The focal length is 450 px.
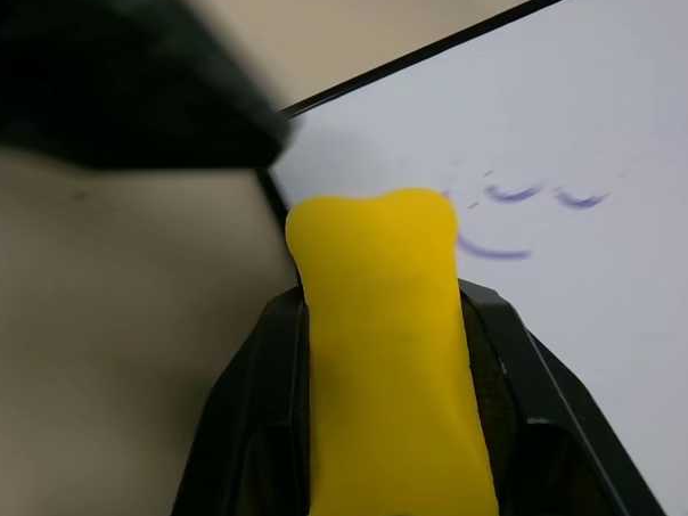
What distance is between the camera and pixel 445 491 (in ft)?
0.228

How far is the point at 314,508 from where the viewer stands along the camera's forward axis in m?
0.070

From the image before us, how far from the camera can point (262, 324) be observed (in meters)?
0.082

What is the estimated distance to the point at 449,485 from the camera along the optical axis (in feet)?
0.228

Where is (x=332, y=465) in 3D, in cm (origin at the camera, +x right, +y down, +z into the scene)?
(-0.2, 3.4, 7.3)

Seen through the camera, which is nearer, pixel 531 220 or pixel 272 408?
pixel 272 408

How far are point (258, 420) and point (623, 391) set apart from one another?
7.5cm

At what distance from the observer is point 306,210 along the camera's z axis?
0.095m

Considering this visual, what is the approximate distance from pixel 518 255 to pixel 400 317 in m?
0.044

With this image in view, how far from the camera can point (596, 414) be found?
6.4 centimetres

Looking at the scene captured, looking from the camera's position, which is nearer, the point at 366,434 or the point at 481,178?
the point at 366,434

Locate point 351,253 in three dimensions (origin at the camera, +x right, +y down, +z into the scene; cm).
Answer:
(0.1, -0.1, 8.9)

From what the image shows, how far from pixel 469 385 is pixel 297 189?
0.229 ft

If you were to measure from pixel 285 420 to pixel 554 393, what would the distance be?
3.9cm

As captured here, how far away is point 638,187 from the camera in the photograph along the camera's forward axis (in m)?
0.113

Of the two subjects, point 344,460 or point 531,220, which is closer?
point 344,460

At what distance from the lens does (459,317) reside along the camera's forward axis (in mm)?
86

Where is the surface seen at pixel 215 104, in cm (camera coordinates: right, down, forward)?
(-2.0, -2.4, 7.0)

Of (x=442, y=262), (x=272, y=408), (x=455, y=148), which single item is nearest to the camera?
(x=272, y=408)

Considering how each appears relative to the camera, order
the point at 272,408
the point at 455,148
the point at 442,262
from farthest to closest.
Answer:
the point at 455,148 → the point at 442,262 → the point at 272,408

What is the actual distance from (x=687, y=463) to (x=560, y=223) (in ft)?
0.181

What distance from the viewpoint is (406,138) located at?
0.423 feet

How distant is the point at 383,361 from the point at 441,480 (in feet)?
0.067
